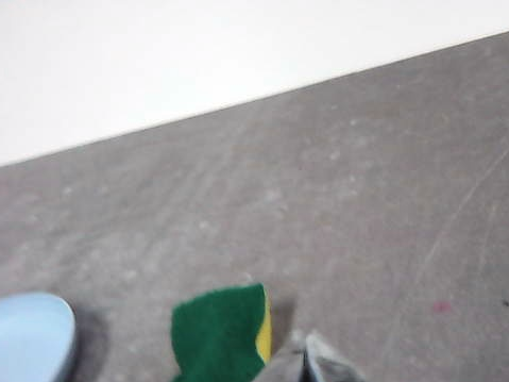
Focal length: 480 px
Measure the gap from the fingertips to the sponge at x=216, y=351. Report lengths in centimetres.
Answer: Approximately 16.0 cm.
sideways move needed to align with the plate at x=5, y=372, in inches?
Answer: 9.2 in left, more or less.
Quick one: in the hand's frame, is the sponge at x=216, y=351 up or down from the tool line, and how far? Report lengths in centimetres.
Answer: You'd move 8.3 cm down.
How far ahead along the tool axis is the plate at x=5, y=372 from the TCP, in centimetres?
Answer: That'd be 20.3 cm.
